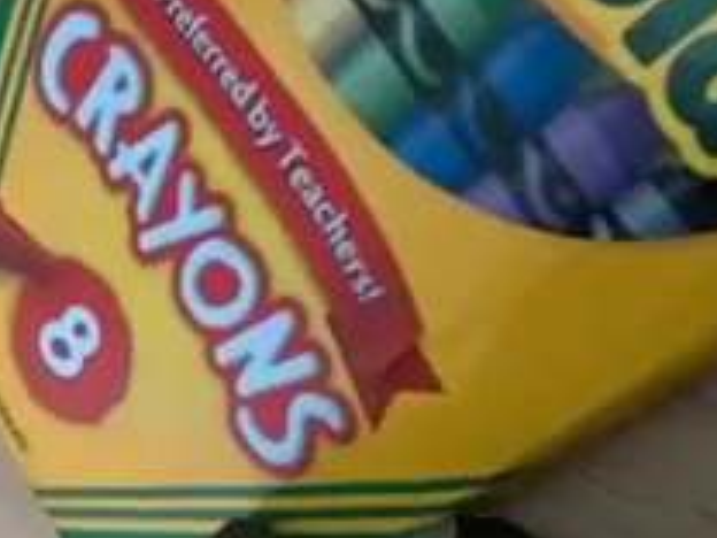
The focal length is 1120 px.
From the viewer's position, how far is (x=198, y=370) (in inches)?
4.02

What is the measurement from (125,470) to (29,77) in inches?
1.57

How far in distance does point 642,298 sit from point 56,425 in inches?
2.37

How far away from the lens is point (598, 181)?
8.4 centimetres

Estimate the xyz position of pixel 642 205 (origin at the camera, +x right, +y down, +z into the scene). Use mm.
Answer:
(20, -4, 83)

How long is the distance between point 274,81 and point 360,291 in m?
0.019

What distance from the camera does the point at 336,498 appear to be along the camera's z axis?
98 millimetres

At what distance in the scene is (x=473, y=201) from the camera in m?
0.088

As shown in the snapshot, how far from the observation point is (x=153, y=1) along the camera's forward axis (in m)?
0.100

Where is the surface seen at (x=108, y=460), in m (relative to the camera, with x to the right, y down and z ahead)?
(-0.025, 0.019, 0.109)

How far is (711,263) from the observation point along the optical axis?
83 millimetres

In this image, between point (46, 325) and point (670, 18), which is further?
point (46, 325)

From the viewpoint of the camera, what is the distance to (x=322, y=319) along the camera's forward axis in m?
0.096

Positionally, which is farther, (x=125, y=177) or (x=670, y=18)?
(x=125, y=177)

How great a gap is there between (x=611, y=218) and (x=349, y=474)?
1.24 inches

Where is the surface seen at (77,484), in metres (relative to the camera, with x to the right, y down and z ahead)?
(-0.029, 0.022, 0.111)

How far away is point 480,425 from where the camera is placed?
0.092 meters

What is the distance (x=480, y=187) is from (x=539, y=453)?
2.2 cm

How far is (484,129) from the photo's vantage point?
0.087m
